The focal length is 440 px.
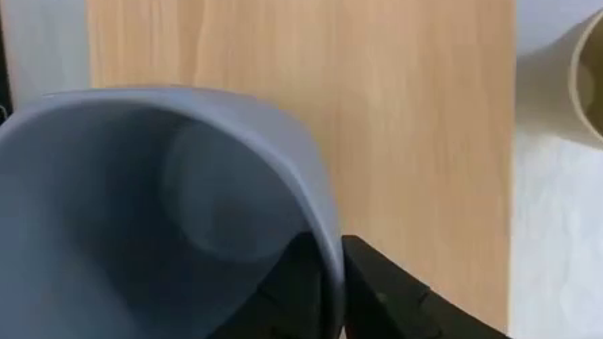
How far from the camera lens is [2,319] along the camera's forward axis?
0.347 ft

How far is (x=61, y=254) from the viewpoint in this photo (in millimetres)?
124

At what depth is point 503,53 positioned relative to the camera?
192mm

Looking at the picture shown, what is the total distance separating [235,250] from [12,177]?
8.2cm

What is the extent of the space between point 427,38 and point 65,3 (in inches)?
12.96

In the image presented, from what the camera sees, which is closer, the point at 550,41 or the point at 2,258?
the point at 2,258

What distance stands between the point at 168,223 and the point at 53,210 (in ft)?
0.159

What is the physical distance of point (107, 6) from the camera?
21.2 cm

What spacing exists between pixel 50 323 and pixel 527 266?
33.2 centimetres

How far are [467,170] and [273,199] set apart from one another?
98 mm

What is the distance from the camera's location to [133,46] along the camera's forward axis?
0.213 meters

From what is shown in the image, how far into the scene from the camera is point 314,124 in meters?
0.206

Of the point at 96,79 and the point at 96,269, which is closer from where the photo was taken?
the point at 96,269

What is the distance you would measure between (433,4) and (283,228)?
0.387ft

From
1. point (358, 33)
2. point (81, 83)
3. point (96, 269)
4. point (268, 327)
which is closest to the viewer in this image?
point (268, 327)

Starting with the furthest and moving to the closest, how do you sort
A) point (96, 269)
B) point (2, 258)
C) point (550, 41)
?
point (550, 41) > point (96, 269) > point (2, 258)

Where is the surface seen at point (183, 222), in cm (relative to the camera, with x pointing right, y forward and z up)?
(-4.5, 16.6, -2.0)

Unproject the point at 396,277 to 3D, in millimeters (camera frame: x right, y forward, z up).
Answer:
(18, 81, -20)

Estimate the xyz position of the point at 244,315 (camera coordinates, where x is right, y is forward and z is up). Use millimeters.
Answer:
(-9, 65, -22)

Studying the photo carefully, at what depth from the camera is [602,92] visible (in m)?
0.307

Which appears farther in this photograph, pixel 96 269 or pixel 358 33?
pixel 358 33

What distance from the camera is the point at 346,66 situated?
0.659ft

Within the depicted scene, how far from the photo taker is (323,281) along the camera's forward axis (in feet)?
0.286
